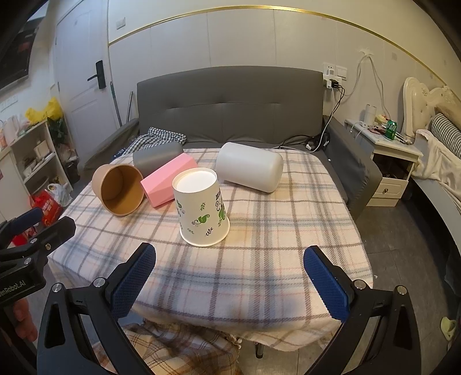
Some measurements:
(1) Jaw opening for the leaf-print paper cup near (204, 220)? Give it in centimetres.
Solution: 5.5 cm
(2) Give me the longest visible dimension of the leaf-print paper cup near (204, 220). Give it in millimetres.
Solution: 100 mm
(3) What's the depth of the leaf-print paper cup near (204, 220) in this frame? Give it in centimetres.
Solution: 20.1 cm
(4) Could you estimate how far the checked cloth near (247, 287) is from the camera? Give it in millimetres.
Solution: 176 mm
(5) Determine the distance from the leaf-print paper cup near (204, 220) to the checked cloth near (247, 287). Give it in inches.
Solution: 3.5 in
